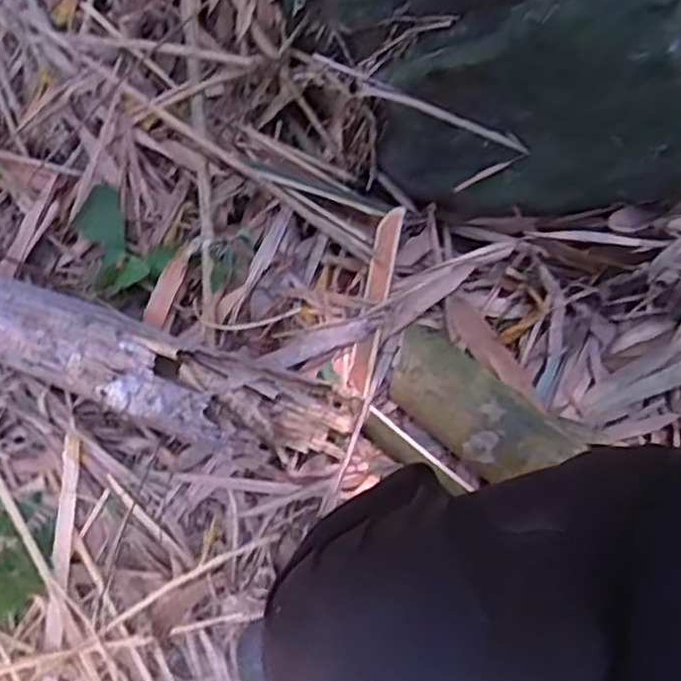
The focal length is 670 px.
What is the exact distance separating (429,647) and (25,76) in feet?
2.92

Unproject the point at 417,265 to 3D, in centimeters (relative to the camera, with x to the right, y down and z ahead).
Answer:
(8.3, -8.4, 75.0)

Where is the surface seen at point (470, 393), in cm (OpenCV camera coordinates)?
(12.7, 5.2, 69.2)

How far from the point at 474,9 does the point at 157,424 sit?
1.611 feet

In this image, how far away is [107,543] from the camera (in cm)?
76.2

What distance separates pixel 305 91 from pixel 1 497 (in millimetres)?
559

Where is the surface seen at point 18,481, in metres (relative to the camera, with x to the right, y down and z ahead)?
(-0.382, 0.167, 0.761)

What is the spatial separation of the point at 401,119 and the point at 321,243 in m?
0.16

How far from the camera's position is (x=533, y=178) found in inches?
25.41

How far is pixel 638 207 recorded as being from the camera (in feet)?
2.17

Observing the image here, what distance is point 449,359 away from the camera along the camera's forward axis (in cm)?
72.6

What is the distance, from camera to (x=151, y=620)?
721 millimetres

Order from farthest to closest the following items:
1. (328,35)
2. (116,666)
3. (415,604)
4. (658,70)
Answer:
(116,666) → (328,35) → (658,70) → (415,604)

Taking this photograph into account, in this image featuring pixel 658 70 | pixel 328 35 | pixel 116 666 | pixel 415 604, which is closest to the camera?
pixel 415 604

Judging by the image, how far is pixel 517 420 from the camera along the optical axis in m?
0.69

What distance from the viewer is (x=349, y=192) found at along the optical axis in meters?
0.74

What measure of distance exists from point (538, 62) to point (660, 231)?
0.653 feet

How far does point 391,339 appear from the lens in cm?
72.5

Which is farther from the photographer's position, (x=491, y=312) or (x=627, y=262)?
(x=491, y=312)

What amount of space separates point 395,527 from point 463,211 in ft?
1.65

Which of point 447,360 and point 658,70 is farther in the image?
point 447,360

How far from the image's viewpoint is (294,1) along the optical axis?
2.126 feet
